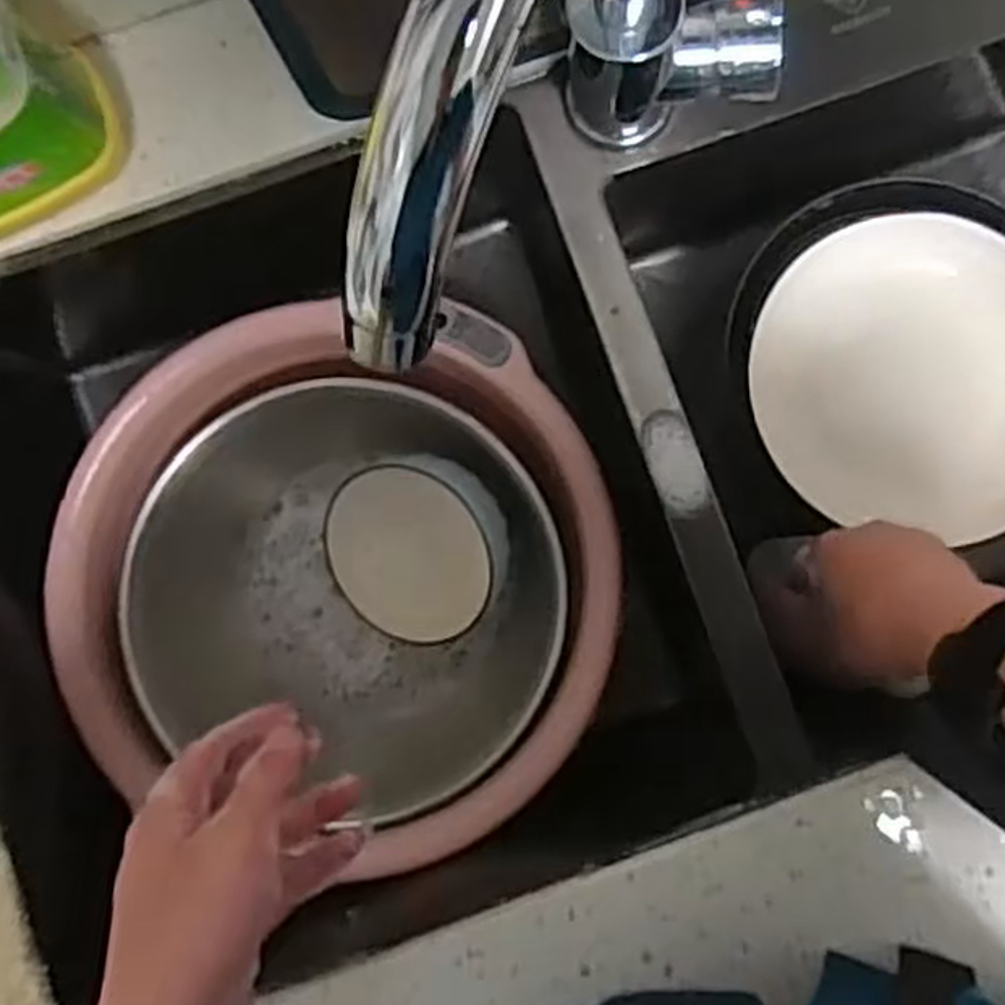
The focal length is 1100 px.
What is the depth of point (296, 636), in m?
0.59
